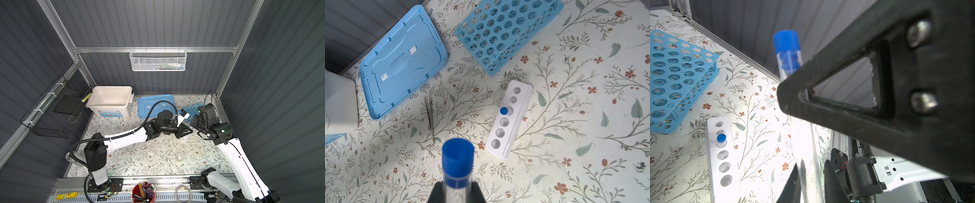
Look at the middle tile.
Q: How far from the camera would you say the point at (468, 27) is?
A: about 0.366 m
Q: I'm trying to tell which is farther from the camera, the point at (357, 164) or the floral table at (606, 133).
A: the point at (357, 164)
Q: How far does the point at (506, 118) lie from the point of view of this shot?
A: about 0.326 m
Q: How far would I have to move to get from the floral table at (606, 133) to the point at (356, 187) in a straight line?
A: about 0.688 m
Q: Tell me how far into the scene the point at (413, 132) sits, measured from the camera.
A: about 0.430 m
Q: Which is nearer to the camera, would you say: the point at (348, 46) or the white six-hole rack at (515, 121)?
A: the white six-hole rack at (515, 121)
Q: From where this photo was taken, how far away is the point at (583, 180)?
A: about 0.318 m
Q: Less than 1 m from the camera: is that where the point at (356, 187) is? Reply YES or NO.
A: YES
